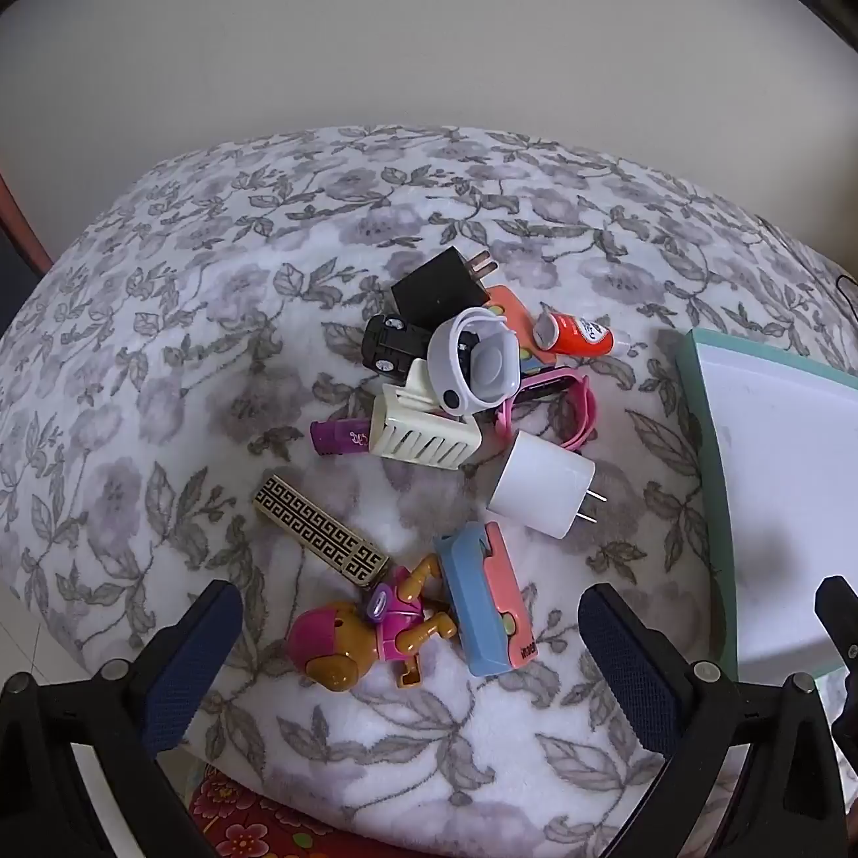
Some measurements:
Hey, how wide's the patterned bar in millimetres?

roughly 20 mm

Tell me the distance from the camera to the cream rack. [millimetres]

roughly 193 mm

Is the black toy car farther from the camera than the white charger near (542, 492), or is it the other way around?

the black toy car

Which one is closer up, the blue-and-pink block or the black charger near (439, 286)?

the blue-and-pink block

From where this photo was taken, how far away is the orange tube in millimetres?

roughly 209 mm

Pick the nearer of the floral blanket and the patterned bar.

the patterned bar

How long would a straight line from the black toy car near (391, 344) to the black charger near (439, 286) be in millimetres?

roughly 49 mm

